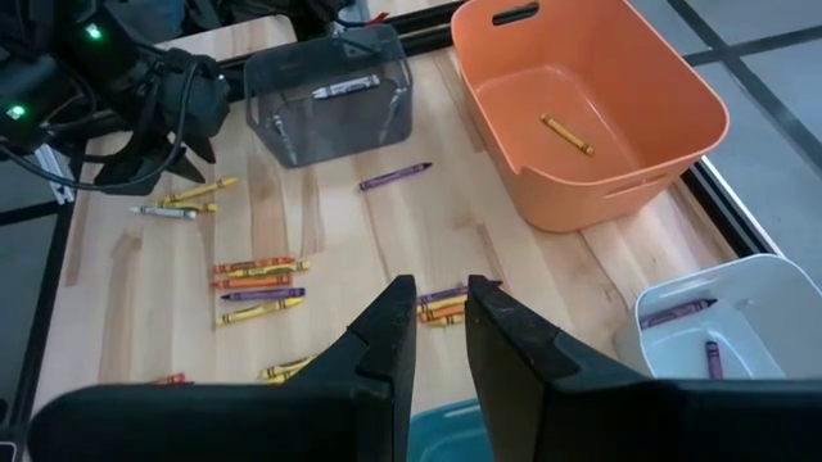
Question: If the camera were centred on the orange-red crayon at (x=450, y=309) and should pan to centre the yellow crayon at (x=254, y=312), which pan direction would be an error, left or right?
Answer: right

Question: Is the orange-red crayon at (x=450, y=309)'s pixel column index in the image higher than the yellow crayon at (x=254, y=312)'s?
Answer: yes

